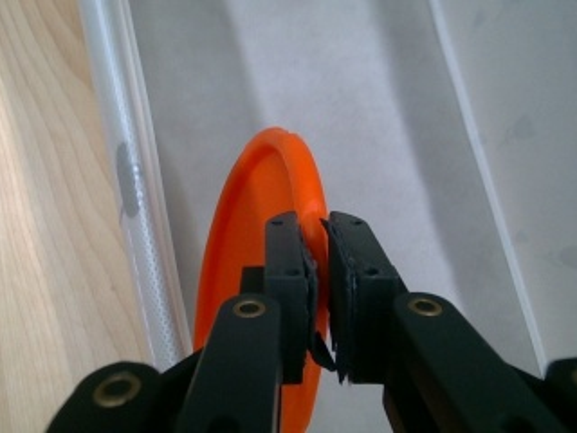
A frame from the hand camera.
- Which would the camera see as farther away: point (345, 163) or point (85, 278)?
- point (345, 163)
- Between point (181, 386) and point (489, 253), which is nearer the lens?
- point (181, 386)
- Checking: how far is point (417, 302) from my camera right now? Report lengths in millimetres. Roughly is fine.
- approximately 74mm
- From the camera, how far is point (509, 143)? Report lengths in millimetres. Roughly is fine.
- approximately 313mm
